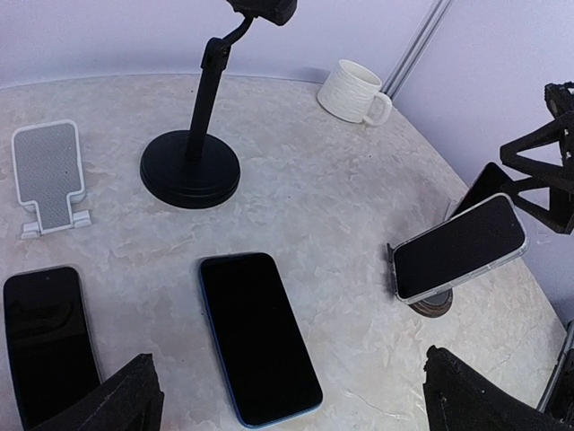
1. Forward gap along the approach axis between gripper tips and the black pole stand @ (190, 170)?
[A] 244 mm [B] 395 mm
A
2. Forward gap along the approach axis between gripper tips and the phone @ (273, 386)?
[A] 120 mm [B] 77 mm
B
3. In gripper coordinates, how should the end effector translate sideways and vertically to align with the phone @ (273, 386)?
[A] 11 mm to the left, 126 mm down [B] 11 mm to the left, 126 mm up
A
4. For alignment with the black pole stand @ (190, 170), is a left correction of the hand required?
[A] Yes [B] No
A
